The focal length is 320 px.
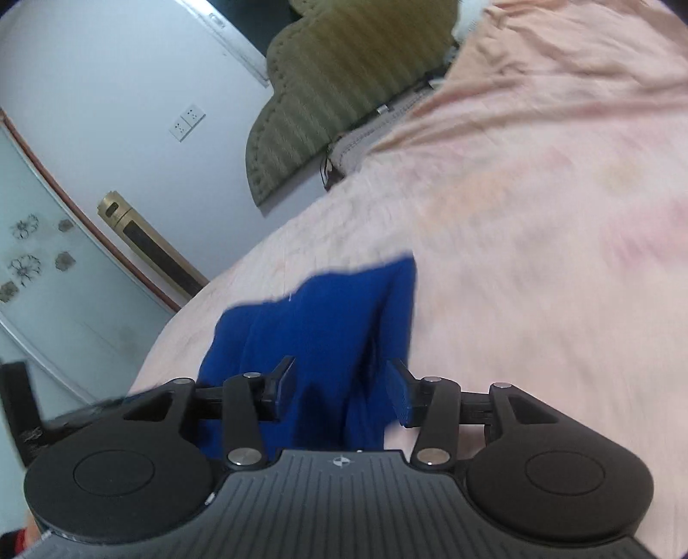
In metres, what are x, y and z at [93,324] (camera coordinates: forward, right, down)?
(1.078, -1.065, 0.156)

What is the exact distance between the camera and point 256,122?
123.1 cm

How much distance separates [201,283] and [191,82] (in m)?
0.95

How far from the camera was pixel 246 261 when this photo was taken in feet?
2.25

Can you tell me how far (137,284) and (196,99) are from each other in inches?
39.04

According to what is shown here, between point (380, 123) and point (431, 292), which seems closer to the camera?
point (431, 292)

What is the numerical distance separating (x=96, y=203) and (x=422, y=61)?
1.77 m

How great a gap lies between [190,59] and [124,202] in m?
0.72

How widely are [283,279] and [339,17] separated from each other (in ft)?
4.24

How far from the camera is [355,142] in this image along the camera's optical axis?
1.01m

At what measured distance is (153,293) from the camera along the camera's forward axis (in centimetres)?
153.6

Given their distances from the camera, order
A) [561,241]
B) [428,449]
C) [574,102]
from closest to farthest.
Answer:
[428,449], [561,241], [574,102]

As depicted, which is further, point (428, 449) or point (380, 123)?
point (380, 123)

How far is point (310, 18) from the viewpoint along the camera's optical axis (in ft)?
3.33

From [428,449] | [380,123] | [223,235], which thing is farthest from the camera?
[223,235]

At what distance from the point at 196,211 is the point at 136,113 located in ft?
2.00

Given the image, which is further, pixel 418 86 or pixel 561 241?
pixel 418 86

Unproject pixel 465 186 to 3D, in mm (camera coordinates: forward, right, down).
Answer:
(293, 125, -101)

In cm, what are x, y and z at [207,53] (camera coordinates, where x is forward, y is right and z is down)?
(107.4, -60.8, -106.8)

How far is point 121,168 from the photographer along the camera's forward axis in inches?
48.89

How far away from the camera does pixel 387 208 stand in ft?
1.26

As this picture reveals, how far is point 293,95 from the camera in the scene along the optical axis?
118.8cm

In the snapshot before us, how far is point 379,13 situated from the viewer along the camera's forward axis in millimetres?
1025
